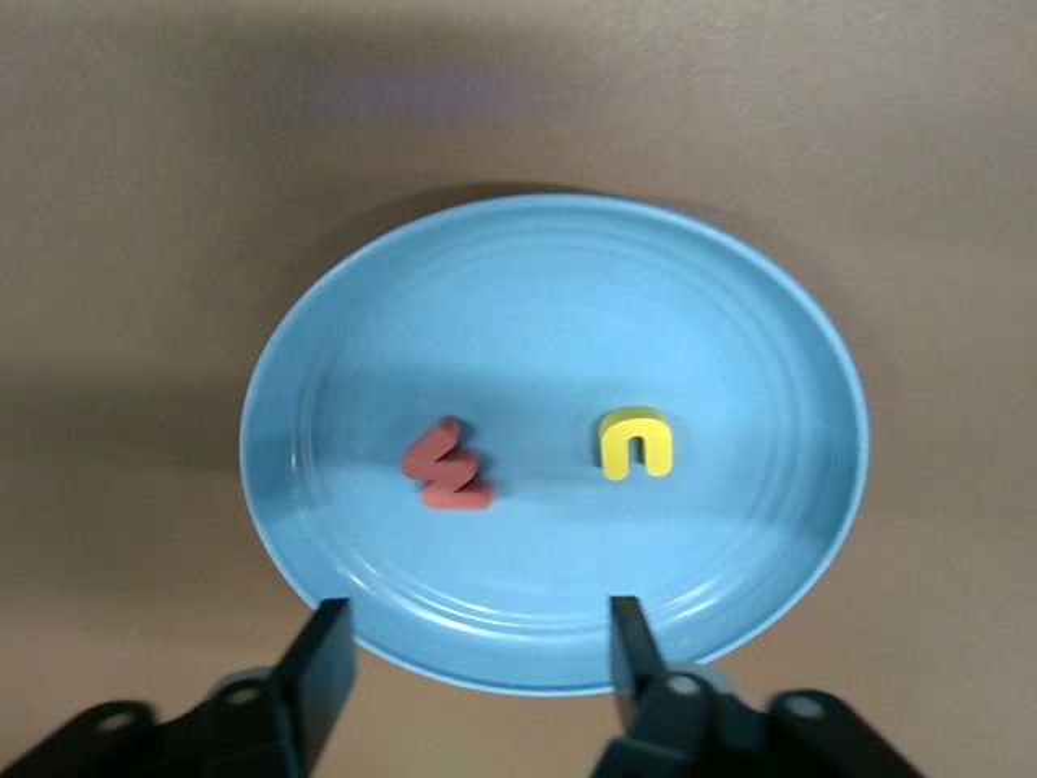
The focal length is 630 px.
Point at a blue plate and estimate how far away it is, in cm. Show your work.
Position in the image: (747, 324)
Edges: (240, 445), (867, 445)
Size in the image = 867 - 240 = 627 px
True size ≈ 19.1 cm
Depth = focal length × true size / size in the image = 630 × 19.1 / 627 = 19.2 cm
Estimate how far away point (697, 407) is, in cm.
20.4
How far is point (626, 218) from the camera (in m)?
0.16
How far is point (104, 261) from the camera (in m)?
0.19
